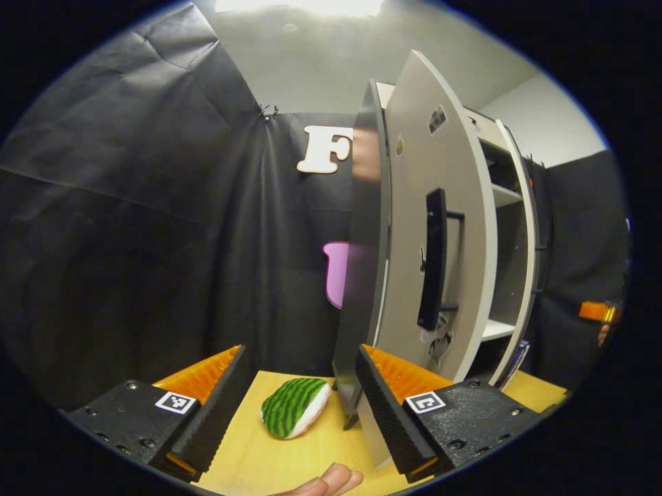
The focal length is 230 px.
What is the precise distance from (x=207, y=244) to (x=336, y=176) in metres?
0.549

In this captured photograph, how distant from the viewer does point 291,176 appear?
806mm

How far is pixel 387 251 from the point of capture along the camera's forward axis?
37.4cm

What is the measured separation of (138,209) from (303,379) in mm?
611

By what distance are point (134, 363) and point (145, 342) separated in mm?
61

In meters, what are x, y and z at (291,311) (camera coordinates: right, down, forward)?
(-0.148, 0.280, 0.807)

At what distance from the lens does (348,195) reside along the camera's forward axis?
821 mm

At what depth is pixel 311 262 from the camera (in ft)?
2.687

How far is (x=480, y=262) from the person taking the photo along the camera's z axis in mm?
151

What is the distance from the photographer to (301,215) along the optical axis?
0.811 meters

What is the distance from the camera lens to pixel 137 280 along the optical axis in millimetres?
274

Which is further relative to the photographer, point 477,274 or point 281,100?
point 281,100

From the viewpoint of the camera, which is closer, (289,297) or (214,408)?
(214,408)

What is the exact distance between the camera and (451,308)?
17.3cm

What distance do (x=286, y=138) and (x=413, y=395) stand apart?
976 mm

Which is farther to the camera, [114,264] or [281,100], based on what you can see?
[281,100]

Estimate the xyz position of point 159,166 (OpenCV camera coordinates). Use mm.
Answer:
(-317, -181, 295)

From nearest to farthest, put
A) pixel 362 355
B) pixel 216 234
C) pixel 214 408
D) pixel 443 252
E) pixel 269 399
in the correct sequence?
pixel 214 408
pixel 362 355
pixel 443 252
pixel 269 399
pixel 216 234

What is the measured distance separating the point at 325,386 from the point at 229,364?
0.545 meters

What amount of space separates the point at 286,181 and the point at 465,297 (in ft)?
2.557

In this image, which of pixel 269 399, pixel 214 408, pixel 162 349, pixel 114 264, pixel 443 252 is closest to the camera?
pixel 214 408

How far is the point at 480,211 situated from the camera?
15.4 centimetres

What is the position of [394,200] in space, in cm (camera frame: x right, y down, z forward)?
(11.4, -9.6, 37.4)
